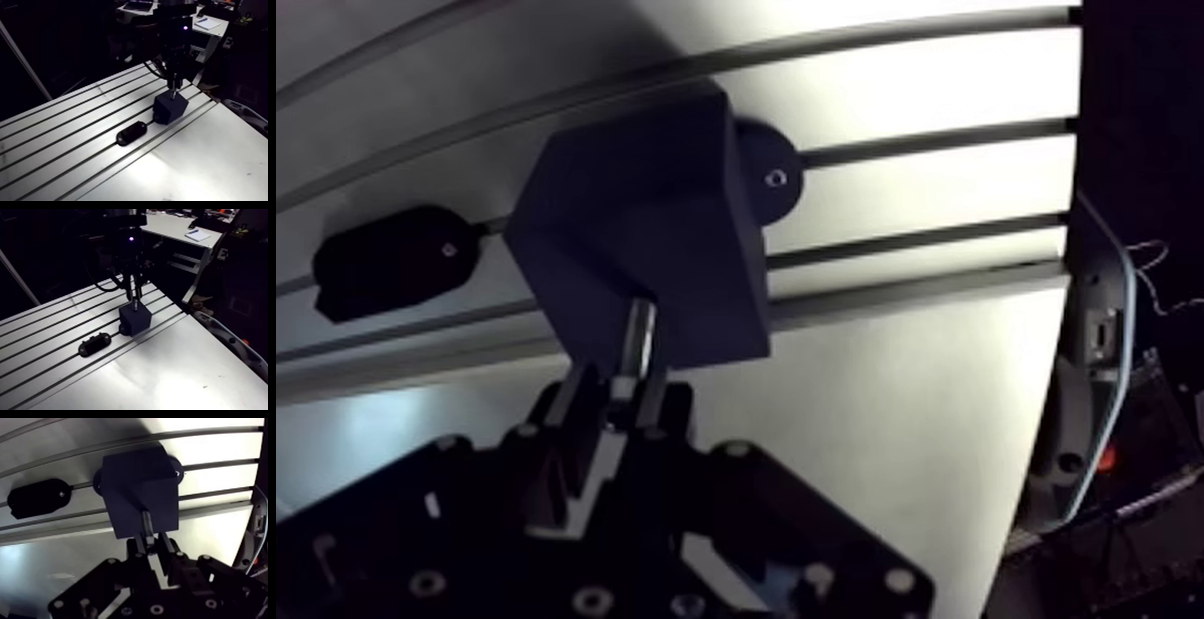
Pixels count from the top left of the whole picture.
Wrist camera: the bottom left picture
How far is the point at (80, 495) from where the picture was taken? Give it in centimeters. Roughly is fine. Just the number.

28

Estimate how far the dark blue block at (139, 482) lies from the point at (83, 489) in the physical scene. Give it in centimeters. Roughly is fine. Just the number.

11

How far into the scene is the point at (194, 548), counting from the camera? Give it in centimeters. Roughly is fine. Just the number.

36

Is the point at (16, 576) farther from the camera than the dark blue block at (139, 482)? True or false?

True.

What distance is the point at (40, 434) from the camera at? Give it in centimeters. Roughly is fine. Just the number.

21

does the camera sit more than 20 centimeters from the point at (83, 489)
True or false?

True.

